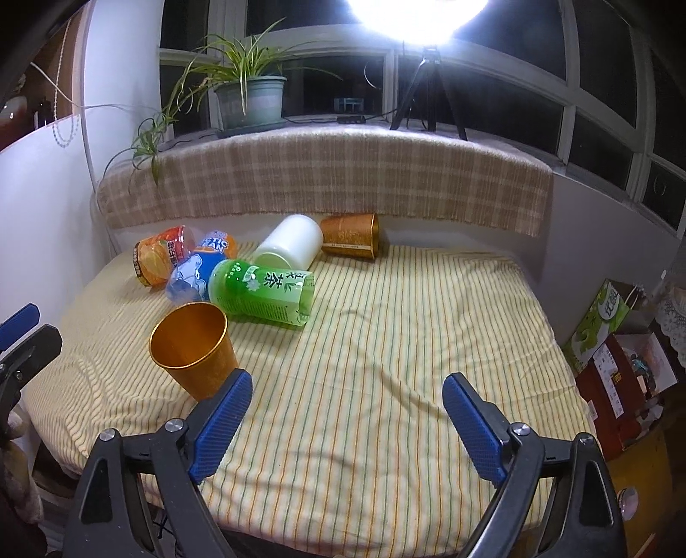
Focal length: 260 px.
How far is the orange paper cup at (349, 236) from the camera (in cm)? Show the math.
True size ≈ 6.4 cm
Edge pixels: (348, 214), (350, 256)
Size in the image = √((350 - 348)² + (256 - 214)²) = 42 px
Distance = focal length × true size / size in the image = 260 × 6.4 / 42 = 39.6 cm
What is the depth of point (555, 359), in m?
0.246
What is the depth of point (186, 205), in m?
0.402
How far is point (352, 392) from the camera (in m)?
0.233
